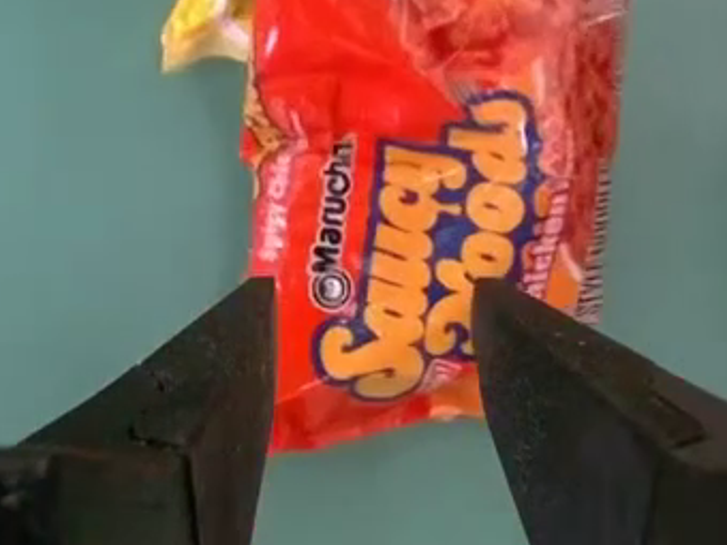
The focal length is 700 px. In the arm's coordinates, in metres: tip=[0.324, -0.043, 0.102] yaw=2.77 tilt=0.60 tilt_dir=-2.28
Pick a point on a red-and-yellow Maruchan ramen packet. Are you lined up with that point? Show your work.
Red-and-yellow Maruchan ramen packet: at (428, 135)
Where the gripper would land if it went straight down: (295, 319)
Error right in the image ≈ 0.032 m
Error up in the image ≈ 0.046 m
Image right, in the arm's axes = (cos(yaw), sin(yaw)) = (cos(2.77), sin(2.77)) = (-0.932, 0.363)
Image up, in the arm's axes = (-sin(yaw), cos(yaw)) = (-0.363, -0.932)
Move = error right * image right + error up * image up = 0.032 * (-0.932, 0.363) + 0.046 * (-0.363, -0.932) = (-0.047, -0.031) m
New position = tip + move = (0.324, -0.043) + (-0.047, -0.031) = (0.277, -0.074) m
Distance to move = sqrt((-0.047)^2 + (-0.031)^2) = 0.056 m
Lined up (within 0.02 m)? 0.056 >= 0.02, so no
